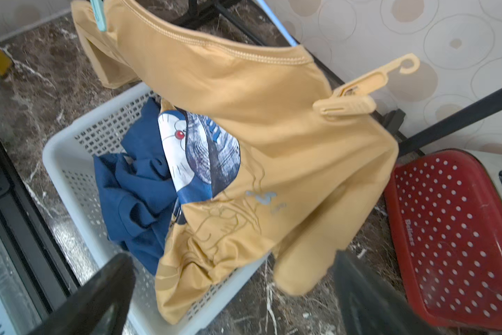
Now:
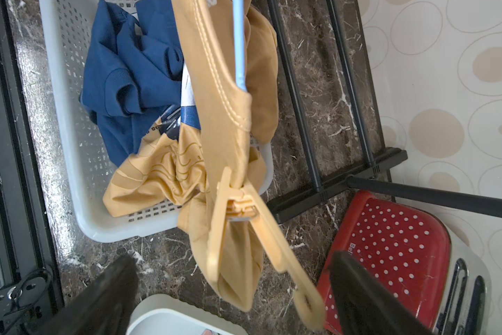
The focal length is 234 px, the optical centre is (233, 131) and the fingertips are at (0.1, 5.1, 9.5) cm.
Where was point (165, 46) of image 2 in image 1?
[149, 160]
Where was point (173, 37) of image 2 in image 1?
[152, 151]
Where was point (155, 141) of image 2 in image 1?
[171, 233]
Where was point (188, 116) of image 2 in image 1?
[187, 196]
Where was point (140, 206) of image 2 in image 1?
[192, 301]
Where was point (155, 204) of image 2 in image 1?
[205, 292]
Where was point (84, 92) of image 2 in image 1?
[109, 230]
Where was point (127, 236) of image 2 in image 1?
out of view
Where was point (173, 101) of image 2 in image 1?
[174, 195]
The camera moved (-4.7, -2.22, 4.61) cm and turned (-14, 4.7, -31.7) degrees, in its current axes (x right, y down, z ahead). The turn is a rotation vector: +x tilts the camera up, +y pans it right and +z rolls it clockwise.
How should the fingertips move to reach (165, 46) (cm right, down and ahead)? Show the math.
Same point in image 1: (149, 160)
Lens distortion: small
Corrected for the turn = (149, 160) rotated by (14, -4.7, 31.7) degrees = (138, 48)
Disparity in x = 138 − 165 = -27 px
Pixels from centre = 138 − 233 = -95 px
Depth = (focal length × move right − pixels from centre × move ahead) ÷ disparity = (234 × (-4.7) − (-95) × 4.61) ÷ (-27) = (-1099.8 − (-437.95)) ÷ (-27) = -661.85 ÷ (-27) = 24.5 cm
Right of the camera ≈ -7.1 cm
Down from the camera ≈ -8.2 cm
From the fingertips = (right, down, depth) − fingertips = (-7.1, -8.2, 24.5) − (0.1, 5.1, 9.5) = (-7.2, -13.3, 15.0) cm
Is that point where the fingertips would close? no
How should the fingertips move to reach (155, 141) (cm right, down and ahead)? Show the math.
Same point in image 1: (171, 233)
Lens distortion: small, but non-square pixels can throw off triangulation
Depth ≈ 26.0 cm
Right of the camera = (x − centre x) × depth ÷ focal length = (155 − 233) × 26.0 ÷ 234 = -8.7 cm
Down from the camera = (y − centre y) × depth ÷ focal length = (141 − 131) × 26.0 ÷ 234 = 1.1 cm
From the fingertips = (right, down, depth) − fingertips = (-8.7, 1.1, 26.0) − (0.1, 5.1, 9.5) = (-8.8, -4.0, 16.5) cm
Is that point where the fingertips would close? no
